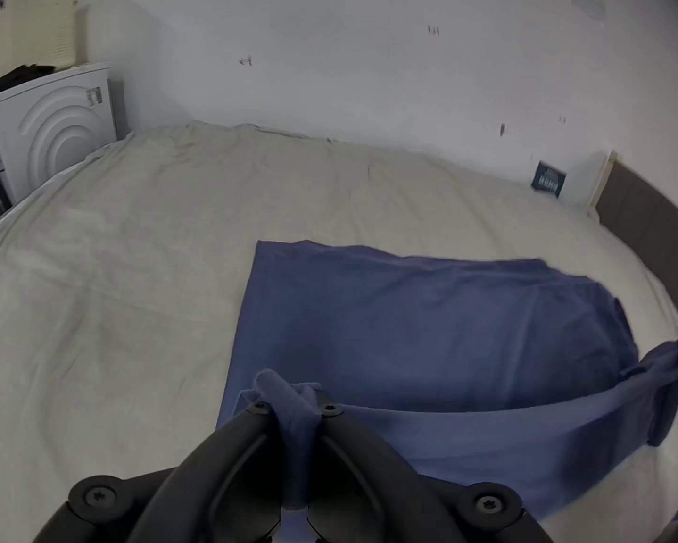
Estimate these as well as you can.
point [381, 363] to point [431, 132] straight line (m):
0.934
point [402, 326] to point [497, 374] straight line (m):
0.116
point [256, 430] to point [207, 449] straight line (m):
0.018
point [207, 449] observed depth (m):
0.058
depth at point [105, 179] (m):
0.419
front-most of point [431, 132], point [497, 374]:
point [497, 374]
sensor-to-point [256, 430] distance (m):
0.072
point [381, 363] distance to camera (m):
0.231
